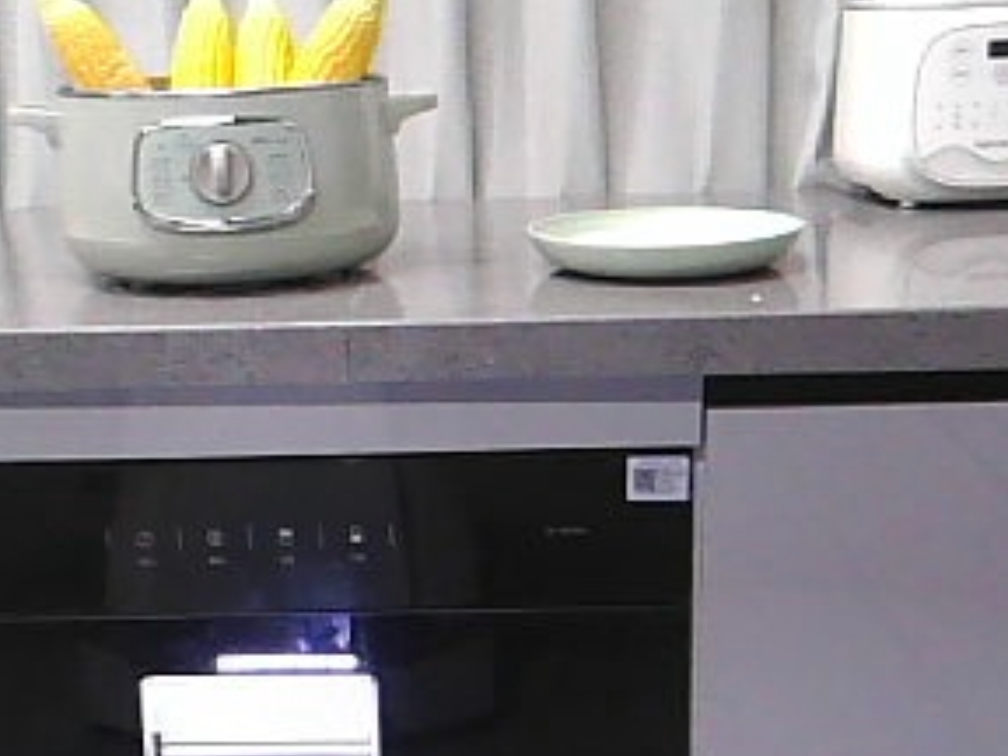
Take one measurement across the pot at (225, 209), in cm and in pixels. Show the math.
Real size ≈ 13.3 cm
Edges: (221, 94), (228, 286)
Size in pixels = √((228 - 221)² + (286 - 94)²) = 192 px
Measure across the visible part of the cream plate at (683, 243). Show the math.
Real size ≈ 18.1 cm
Edges: (537, 243), (789, 243)
Size in pixels = 789 - 537 = 252 px
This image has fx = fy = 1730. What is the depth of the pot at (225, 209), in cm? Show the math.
Distance from the camera = focal length · real size / size in pixels = 1730 · 13.3 / 192 = 119.8 cm
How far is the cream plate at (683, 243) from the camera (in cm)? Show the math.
Distance from the camera = focal length · real size / size in pixels = 1730 · 18.1 / 252 = 124.3 cm
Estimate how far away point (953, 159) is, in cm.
144.4
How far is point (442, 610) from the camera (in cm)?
116.2
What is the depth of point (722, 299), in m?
1.138
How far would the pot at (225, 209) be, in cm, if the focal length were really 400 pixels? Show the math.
Distance from the camera = focal length · real size / size in pixels = 400 · 13.3 / 192 = 27.7 cm
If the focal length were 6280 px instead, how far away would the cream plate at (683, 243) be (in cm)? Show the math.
Distance from the camera = focal length · real size / size in pixels = 6280 · 18.1 / 252 = 451.1 cm
